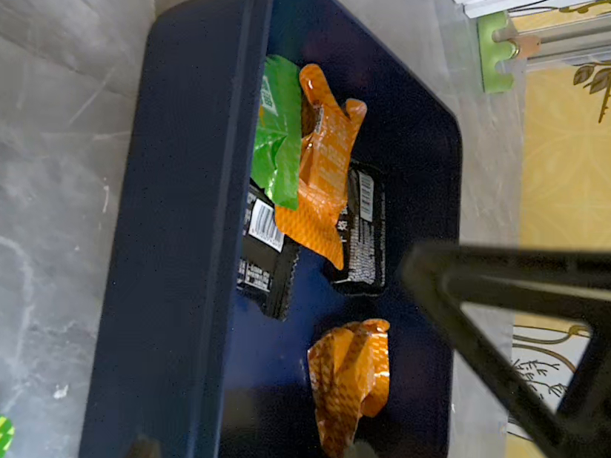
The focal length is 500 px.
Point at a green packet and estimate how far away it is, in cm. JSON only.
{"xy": [278, 117], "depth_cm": 22.1}
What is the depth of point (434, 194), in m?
0.294
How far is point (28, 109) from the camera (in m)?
0.159
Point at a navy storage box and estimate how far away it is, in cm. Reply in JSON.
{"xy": [199, 367], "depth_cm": 14.3}
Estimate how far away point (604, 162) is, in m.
0.627
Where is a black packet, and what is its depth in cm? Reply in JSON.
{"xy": [357, 278], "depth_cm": 27.8}
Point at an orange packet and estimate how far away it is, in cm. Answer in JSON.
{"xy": [328, 144], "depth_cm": 25.6}
